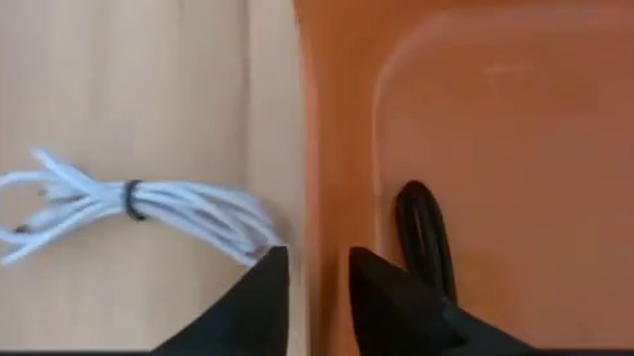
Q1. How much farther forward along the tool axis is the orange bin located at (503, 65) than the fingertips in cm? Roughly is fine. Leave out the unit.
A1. 6

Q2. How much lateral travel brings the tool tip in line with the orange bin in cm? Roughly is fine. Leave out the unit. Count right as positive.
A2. +7

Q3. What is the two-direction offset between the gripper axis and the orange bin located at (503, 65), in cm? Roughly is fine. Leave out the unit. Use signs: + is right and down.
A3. [+7, -4]

